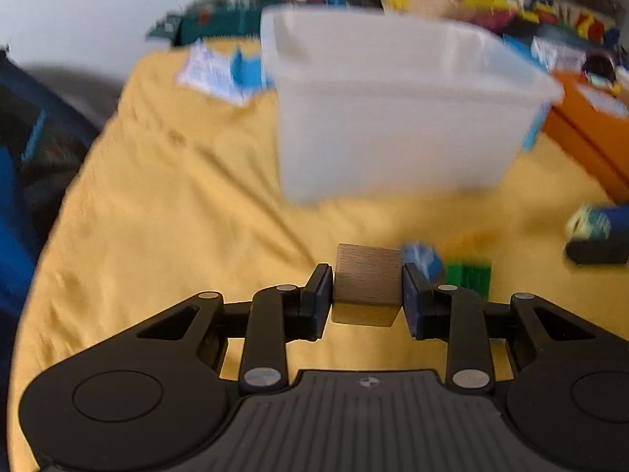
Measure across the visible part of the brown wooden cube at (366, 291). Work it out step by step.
Actual size ≈ 3.5 cm
Edges: (364, 325), (371, 246)
Size in pixels = √((371 - 364)² + (325 - 246)²) = 79 px
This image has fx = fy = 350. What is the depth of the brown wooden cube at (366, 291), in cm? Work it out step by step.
Distance = focal length · actual size / size in pixels = 350 · 3.5 / 79 = 15.5 cm
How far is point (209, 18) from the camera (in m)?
0.49
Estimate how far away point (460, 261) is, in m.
0.26
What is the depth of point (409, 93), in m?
0.25
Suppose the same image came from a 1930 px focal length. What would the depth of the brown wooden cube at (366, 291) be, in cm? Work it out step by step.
Distance = focal length · actual size / size in pixels = 1930 · 3.5 / 79 = 85.5 cm
